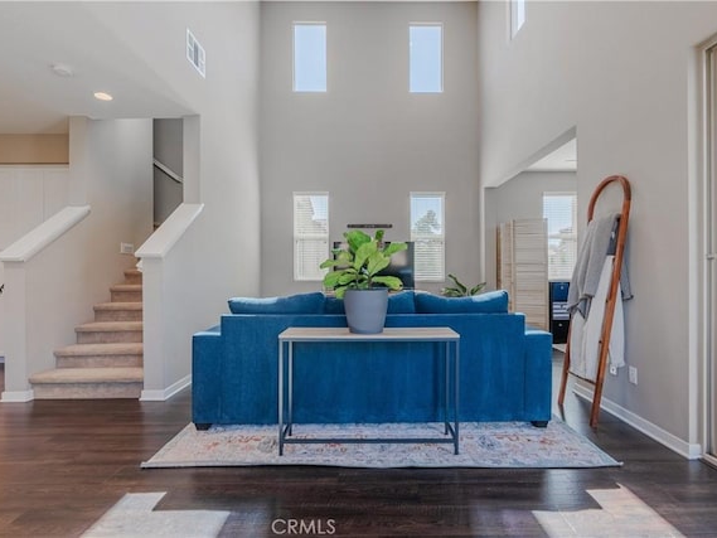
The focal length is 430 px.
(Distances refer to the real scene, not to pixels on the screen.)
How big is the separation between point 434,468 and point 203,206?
3.48m

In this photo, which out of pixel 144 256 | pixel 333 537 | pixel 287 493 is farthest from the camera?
pixel 144 256

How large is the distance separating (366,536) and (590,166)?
3254mm

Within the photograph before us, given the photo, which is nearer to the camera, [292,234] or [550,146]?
[550,146]

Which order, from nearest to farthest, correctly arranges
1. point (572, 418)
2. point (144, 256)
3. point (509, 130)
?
point (572, 418)
point (144, 256)
point (509, 130)

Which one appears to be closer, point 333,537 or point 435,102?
point 333,537

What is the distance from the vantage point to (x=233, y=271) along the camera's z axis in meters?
5.70

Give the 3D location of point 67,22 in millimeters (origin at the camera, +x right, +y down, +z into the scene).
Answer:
(-1830, -1554, 2711)

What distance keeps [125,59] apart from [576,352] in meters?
4.07

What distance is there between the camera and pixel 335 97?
7.27 meters

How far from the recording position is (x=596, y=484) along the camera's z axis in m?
2.11

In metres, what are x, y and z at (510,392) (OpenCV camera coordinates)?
(1.04, 0.84, 2.88)

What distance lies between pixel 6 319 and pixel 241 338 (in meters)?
2.39

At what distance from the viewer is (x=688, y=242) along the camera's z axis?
2.40 metres

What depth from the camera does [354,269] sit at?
8.26 feet

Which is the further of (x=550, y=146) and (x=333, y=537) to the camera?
(x=550, y=146)

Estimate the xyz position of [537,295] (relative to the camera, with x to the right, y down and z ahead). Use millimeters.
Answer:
(2757, 406, 6503)

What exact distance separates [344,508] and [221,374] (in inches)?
52.1

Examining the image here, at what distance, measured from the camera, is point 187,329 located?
4095 mm

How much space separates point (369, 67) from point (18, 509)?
7.20 m

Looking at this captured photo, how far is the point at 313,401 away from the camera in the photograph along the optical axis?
9.40ft

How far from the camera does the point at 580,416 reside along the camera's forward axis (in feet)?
10.2

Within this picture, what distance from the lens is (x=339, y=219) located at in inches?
286
